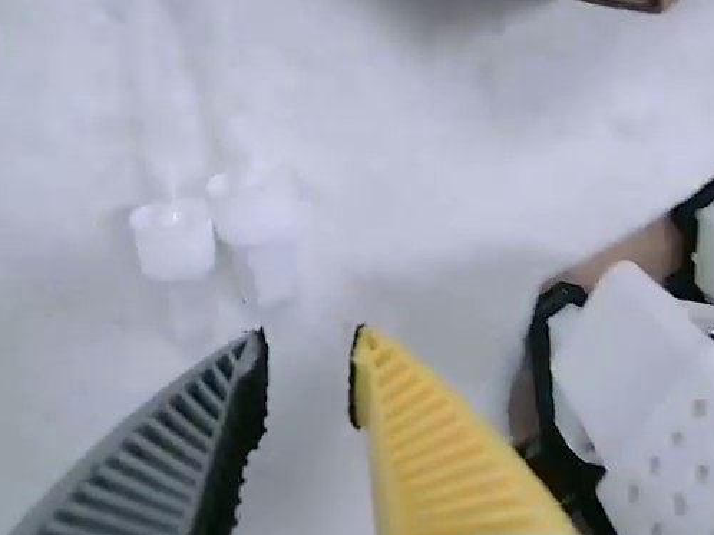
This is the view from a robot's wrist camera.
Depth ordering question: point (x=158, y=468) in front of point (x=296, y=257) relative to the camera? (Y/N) Y
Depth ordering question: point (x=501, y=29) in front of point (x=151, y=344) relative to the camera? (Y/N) Y
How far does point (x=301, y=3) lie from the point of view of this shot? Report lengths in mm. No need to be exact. 179 mm
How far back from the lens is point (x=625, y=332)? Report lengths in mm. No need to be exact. 176 mm
